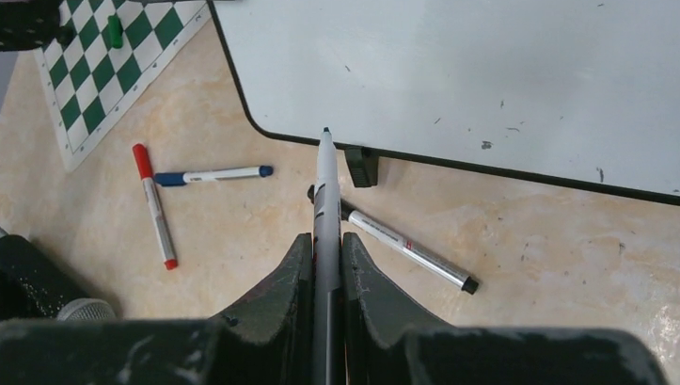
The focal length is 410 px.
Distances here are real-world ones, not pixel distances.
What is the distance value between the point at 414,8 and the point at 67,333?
210 millimetres

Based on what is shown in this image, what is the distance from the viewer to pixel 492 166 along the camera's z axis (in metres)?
0.239

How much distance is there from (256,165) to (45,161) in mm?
358

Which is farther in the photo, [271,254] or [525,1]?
[271,254]

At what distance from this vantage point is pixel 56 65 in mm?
546

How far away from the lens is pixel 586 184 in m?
0.219

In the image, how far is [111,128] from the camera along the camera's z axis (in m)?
0.470

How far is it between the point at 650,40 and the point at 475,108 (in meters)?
0.080

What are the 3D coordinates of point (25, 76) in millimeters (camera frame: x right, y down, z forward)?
(-459, -169, 586)

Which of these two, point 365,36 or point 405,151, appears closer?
point 365,36

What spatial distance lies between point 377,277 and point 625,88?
0.161m

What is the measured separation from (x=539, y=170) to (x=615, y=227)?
0.184 feet

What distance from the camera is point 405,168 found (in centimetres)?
29.4

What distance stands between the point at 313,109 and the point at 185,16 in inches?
9.72

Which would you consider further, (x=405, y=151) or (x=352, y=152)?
(x=352, y=152)

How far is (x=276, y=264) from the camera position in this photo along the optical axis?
339mm

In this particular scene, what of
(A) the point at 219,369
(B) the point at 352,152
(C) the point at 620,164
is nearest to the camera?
(A) the point at 219,369

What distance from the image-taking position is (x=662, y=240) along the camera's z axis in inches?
8.62

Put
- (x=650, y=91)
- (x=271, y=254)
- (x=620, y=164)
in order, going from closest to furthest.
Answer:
1. (x=650, y=91)
2. (x=620, y=164)
3. (x=271, y=254)

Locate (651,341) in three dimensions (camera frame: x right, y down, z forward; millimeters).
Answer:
(167, 80, 217)

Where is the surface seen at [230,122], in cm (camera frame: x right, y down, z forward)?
(-10.2, -6.6, 38.1)

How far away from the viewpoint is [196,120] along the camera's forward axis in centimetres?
40.5

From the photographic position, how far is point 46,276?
44.6cm
